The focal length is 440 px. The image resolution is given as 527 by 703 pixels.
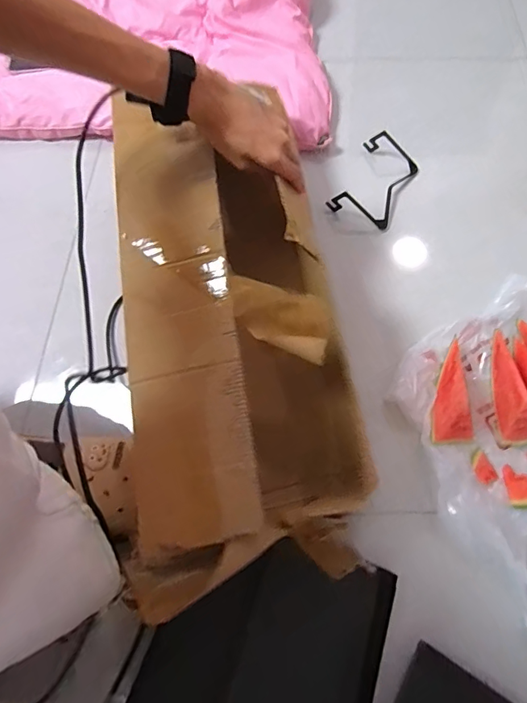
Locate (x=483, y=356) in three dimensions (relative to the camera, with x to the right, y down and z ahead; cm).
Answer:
(30.0, 0.4, 56.7)

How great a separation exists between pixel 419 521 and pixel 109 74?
566mm

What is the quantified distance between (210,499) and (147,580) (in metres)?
0.10

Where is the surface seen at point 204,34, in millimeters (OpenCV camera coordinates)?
(-114, -622, 812)

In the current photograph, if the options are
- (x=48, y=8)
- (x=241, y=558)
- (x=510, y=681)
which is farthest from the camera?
(x=510, y=681)

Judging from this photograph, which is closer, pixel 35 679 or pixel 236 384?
pixel 236 384

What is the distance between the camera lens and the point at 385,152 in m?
0.70

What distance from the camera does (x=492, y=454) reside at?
0.53 meters

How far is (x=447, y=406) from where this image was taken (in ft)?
1.69

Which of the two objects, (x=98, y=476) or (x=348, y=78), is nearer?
(x=98, y=476)

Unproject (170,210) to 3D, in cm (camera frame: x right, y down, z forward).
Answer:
(-10.1, -16.3, 50.0)

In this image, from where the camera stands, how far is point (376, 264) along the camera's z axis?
0.65m

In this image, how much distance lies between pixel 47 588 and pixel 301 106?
27.49 inches

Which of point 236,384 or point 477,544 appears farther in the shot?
point 477,544

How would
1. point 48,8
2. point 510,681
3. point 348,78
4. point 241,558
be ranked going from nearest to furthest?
1. point 48,8
2. point 241,558
3. point 510,681
4. point 348,78

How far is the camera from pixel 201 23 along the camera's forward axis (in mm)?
806

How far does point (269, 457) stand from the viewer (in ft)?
1.80

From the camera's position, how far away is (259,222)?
613 mm

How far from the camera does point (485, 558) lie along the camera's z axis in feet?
1.63

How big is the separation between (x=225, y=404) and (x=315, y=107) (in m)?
0.55

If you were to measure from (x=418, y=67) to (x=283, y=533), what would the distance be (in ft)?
2.76

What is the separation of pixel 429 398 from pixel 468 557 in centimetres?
17.8

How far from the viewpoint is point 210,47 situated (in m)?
0.77
